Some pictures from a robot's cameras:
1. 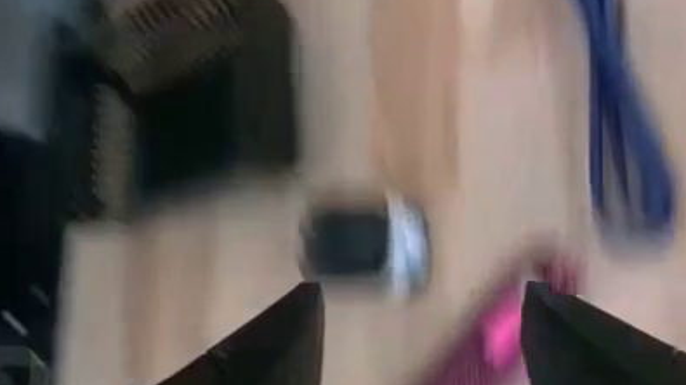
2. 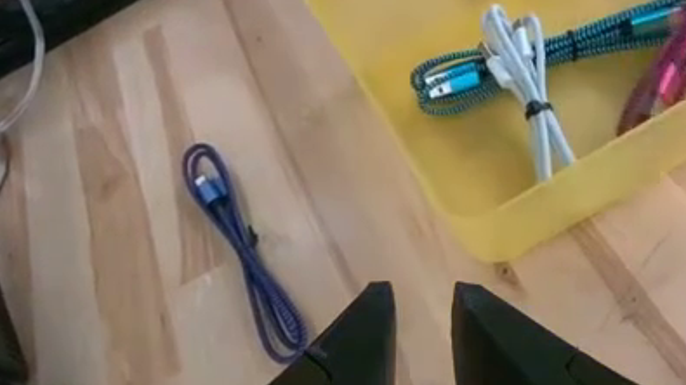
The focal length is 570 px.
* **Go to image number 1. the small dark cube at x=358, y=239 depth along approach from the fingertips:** 7.6 centimetres
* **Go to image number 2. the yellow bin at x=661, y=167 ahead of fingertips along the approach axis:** 15.7 centimetres
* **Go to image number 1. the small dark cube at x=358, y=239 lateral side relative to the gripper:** left
